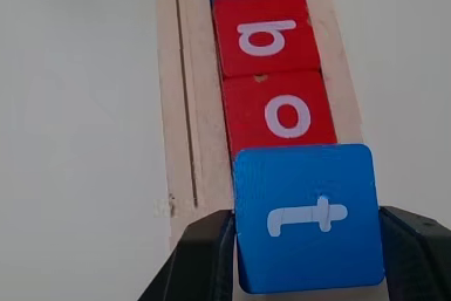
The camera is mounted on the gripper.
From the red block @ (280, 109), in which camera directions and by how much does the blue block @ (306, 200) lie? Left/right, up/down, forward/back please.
0.4 cm to the right, 2.5 cm down, 3.5 cm back

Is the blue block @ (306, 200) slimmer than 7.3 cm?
Yes

